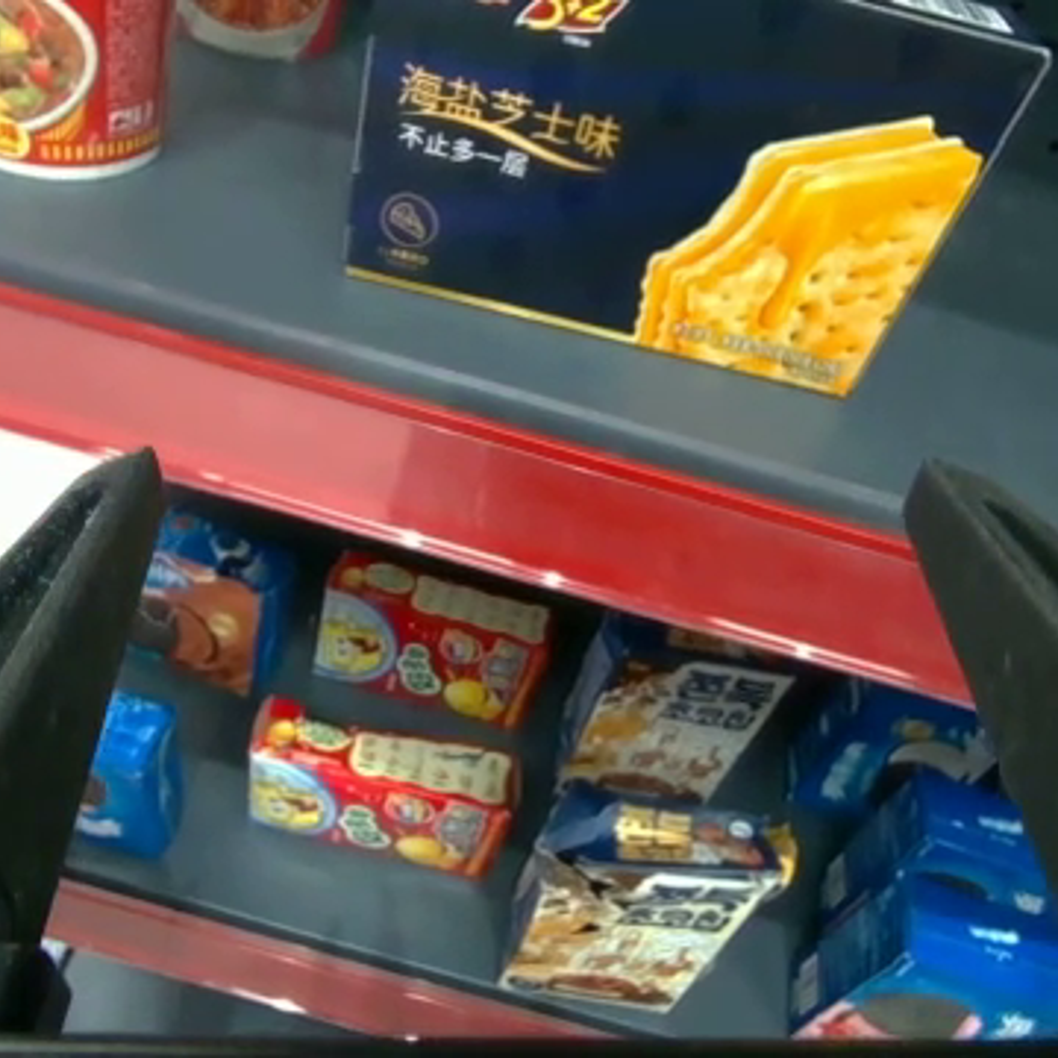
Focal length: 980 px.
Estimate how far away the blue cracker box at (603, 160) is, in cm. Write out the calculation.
Actual span ≈ 15.1 cm
Opposite edges: (359, 130), (963, 205)
Span in pixels = √((963 - 359)² + (205 - 130)²) = 609 px
Distance from the camera = focal length × actual span / span in pixels = 980 × 15.1 / 609 = 24.3 cm
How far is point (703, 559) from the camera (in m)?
0.255
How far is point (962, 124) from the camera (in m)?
0.225
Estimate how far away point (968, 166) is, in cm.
23.2
